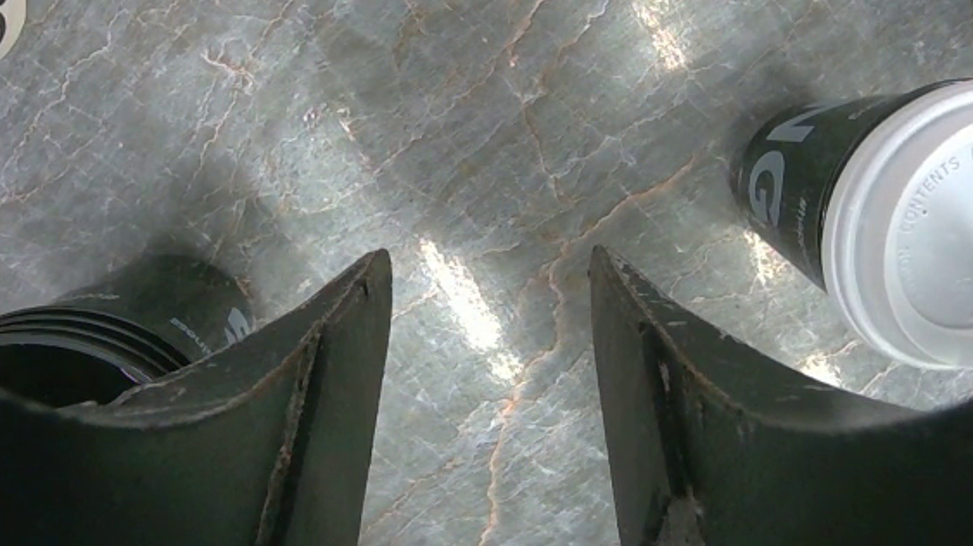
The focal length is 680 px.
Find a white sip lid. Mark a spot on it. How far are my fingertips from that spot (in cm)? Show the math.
Where the fingertips would meet: pixel (489, 263), depth ≈ 14.9 cm
White sip lid: pixel (930, 237), depth ≈ 19.2 cm
Forward = object depth − fingertip depth = 19.2 − 14.9 = 4.3 cm
Right of the fingertips ≈ 12.5 cm
Down from the fingertips ≈ -0.2 cm
Straight-line distance = √(forward² + right² + down²) = √(4.3² + 12.5² + (-0.2)²) = 13.2 cm
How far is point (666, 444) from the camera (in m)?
0.083
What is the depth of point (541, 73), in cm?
28.0
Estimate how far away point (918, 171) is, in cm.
18.7
